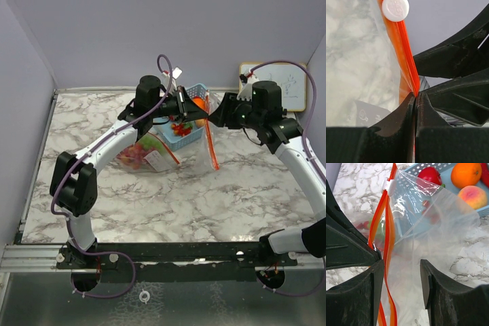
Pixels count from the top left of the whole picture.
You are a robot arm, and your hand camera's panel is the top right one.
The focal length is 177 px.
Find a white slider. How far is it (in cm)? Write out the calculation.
Position in the image: (395, 7)
Endpoints: (382, 7), (409, 7)
Size in pixels = 409 - 382 = 27 px
True size ~ 1.6 cm
Distance = focal length * true size / size in pixels = 177 * 1.6 / 27 = 10.5 cm
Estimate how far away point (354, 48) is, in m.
0.483
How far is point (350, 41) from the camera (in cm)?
47.5
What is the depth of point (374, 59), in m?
0.548
